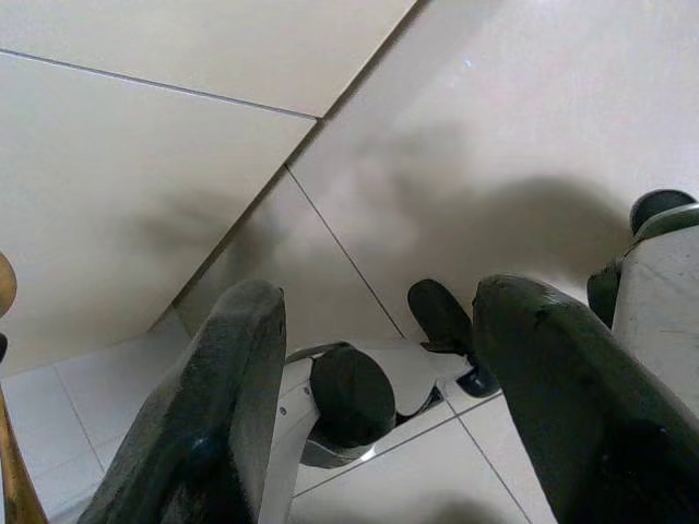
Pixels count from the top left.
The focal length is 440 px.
Please tell me whether the spot at pixel (395, 114) or the spot at pixel (531, 311) is farther from the camera.
Options: the spot at pixel (531, 311) | the spot at pixel (395, 114)
Answer:
the spot at pixel (395, 114)
Checking: how far is the spot at pixel (259, 290) from my camera right now?
Options: 20.0 centimeters | 9.1 centimeters
Answer:
9.1 centimeters
Work out how far the spot at pixel (474, 382) is from the camera's viewpoint.
Options: 18.4 centimeters | 9.8 centimeters | 64.2 centimeters | 34.4 centimeters
Answer:
64.2 centimeters
What distance is the spot at pixel (462, 389) from the camera at?
Options: 39.6 centimeters | 66.8 centimeters
Answer:
66.8 centimeters
For this image, determine the depth of the spot at pixel (488, 141).
Options: 61.8 centimeters | 87.4 centimeters
Answer:
61.8 centimeters
Camera-to-spot at pixel (83, 19) range?
Options: 73.8 centimeters | 34.1 centimeters
Answer:
34.1 centimeters
